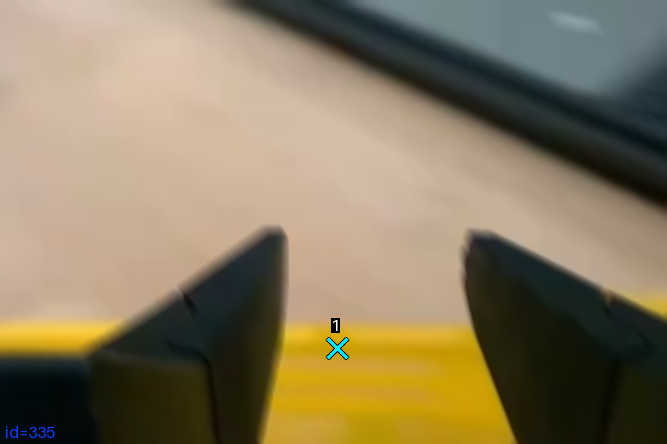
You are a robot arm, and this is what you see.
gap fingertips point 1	36 millimetres.
